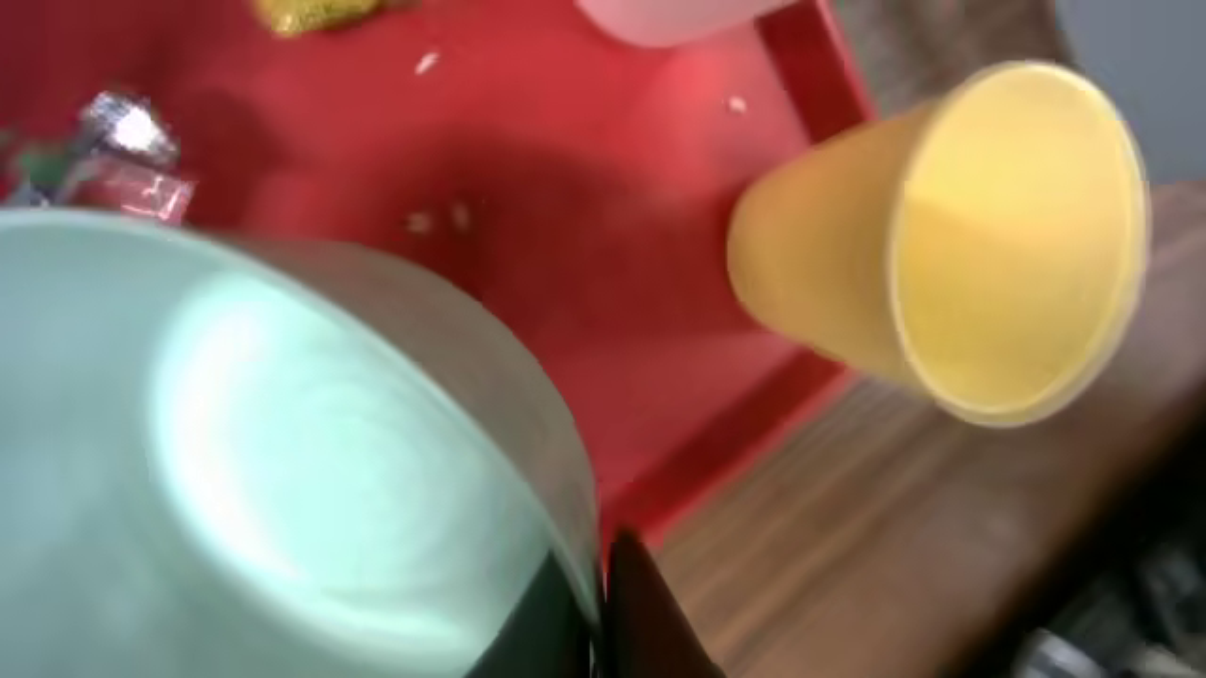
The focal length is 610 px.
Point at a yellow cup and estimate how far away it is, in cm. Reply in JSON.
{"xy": [980, 245], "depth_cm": 16.4}
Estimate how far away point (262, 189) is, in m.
0.158
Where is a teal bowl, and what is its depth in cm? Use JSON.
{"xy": [283, 469], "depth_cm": 10.5}
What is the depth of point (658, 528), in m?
0.193
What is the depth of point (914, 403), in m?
0.241
